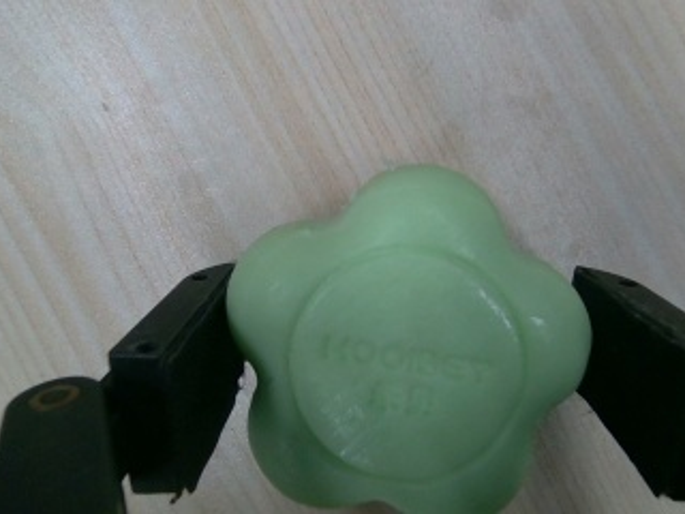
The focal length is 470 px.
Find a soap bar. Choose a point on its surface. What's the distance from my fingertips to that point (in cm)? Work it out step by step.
Where the fingertips would meet: pixel (395, 283), depth: about 11.2 cm
Soap bar: pixel (412, 330), depth: about 6.3 cm
Forward = object depth - fingertip depth = 6.3 - 11.2 = -4.9 cm
Right of the fingertips: about -0.2 cm
Down from the fingertips: about 0.3 cm
Total distance = sqrt(forward^2 + right^2 + down^2) = sqrt((-4.9)^2 + (-0.2)^2 + 0.3^2) = 4.9 cm
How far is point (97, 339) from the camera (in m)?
0.113
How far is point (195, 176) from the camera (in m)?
0.109
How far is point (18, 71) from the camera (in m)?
0.107
